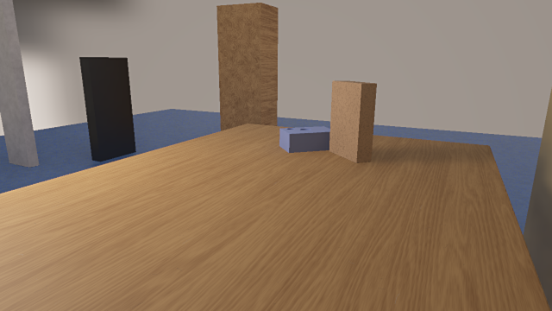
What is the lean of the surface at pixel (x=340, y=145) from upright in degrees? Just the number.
0
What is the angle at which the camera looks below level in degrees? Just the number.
14
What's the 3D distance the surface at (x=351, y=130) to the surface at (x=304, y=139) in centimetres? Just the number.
12
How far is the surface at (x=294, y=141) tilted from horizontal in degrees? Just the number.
90
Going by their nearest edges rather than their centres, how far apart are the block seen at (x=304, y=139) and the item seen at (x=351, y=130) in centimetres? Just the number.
1
